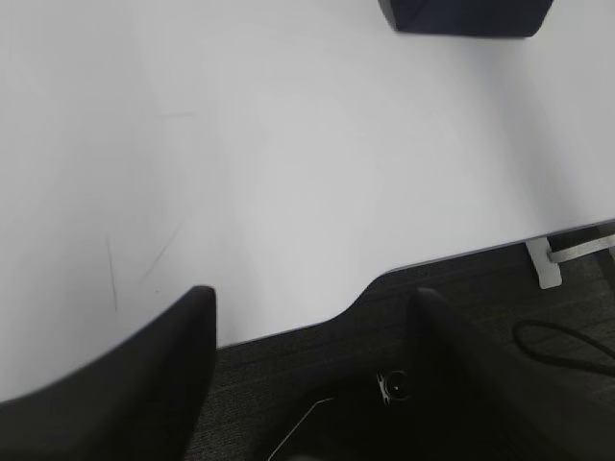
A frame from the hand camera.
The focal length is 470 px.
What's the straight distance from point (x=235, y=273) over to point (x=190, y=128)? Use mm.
120 millimeters

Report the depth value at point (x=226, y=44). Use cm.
39.6 centimeters

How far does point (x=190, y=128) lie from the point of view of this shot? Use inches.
14.5 inches

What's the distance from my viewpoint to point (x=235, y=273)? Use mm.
335 millimeters

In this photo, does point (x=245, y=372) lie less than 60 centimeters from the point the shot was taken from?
No

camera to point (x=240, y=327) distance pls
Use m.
0.323 meters

